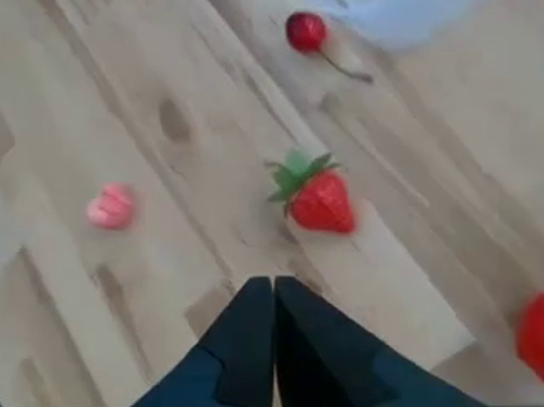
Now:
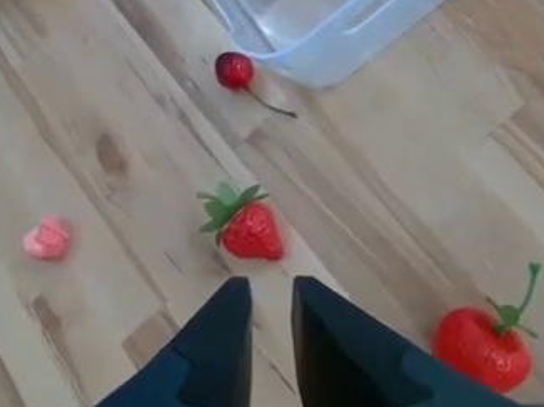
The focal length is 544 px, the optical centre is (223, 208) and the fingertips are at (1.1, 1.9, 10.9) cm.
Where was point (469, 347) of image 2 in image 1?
out of view
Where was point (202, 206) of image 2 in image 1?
[270, 174]
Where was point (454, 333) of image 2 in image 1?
out of view
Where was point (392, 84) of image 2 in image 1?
[483, 44]
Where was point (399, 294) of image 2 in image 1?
[481, 273]
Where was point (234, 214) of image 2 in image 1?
[303, 184]
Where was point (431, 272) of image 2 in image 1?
[518, 250]
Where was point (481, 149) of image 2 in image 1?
out of view
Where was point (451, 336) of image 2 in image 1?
[540, 321]
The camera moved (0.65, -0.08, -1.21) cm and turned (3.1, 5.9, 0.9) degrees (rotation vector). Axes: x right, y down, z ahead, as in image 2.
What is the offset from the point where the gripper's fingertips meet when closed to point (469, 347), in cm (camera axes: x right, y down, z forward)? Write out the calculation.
Match in image 1: out of view, so can't triangulate
Depth by eye ≈ 23.8 cm
Right of the camera = (x - centre x) * depth / focal length = (469 - 223) * 23.8 / 544 = 10.8 cm
Down from the camera = (y - centre y) * depth / focal length = (347 - 208) * 23.8 / 544 = 6.1 cm
Offset = (right, down, depth) - fingertips = (10.8, 6.1, 23.8) - (1.1, 1.9, 10.9) = (9.7, 4.2, 12.9) cm
Between the fingers? no
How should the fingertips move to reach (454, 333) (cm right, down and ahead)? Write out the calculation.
Match in image 1: out of view, so can't triangulate
Depth by eye ≈ 24.5 cm
Right of the camera = (x - centre x) * depth / focal length = (454 - 223) * 24.5 / 544 = 10.4 cm
Down from the camera = (y - centre y) * depth / focal length = (333 - 208) * 24.5 / 544 = 5.6 cm
Offset = (right, down, depth) - fingertips = (10.4, 5.6, 24.5) - (1.1, 1.9, 10.9) = (9.3, 3.7, 13.6) cm
Between the fingers? no
